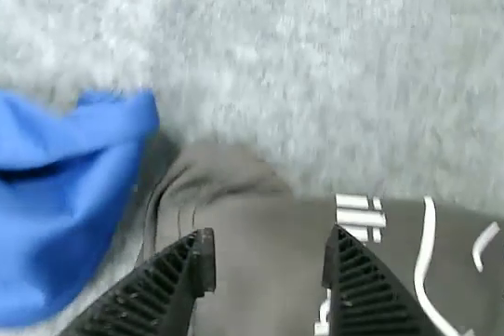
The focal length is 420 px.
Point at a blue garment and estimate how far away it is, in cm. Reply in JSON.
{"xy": [40, 181], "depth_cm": 14.8}
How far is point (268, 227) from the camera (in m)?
0.170
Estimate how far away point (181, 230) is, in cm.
17.0
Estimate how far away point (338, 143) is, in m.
0.172
